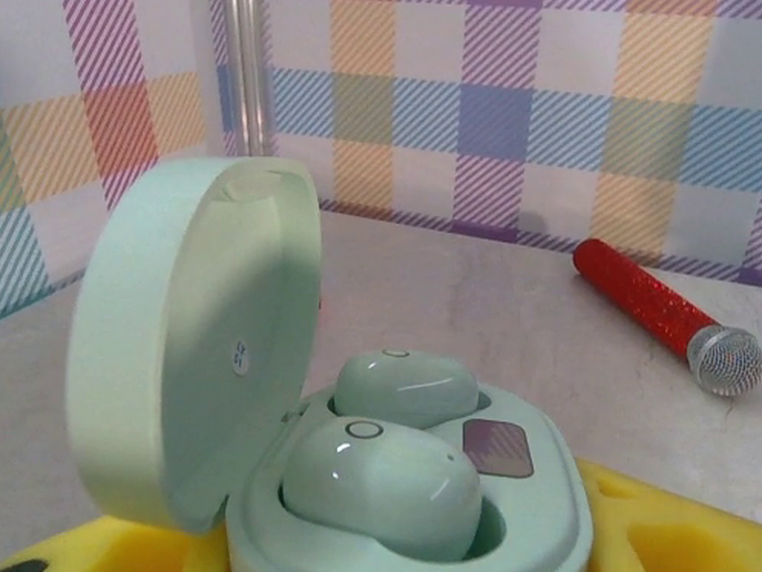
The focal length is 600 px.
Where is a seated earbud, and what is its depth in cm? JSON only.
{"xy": [384, 482], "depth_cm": 5.8}
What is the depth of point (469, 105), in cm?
73.8
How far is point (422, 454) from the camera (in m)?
0.061
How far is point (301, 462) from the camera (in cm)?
6.3
